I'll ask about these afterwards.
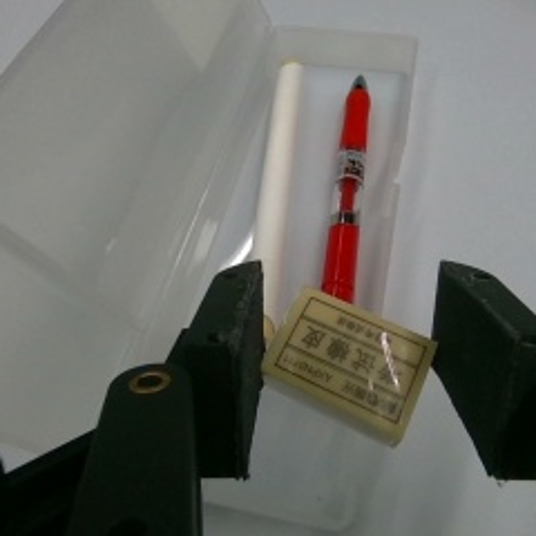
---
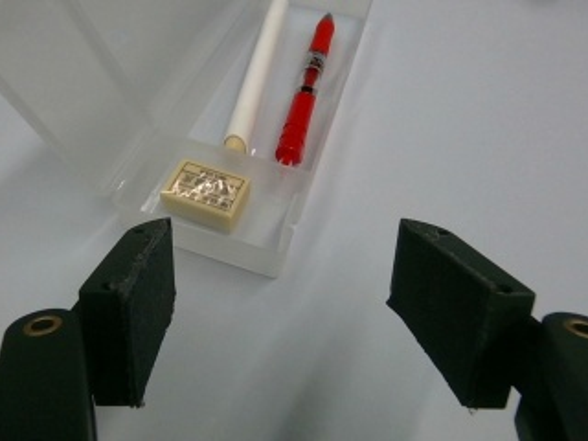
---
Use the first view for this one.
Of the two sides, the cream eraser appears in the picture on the right.
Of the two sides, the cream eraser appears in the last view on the left.
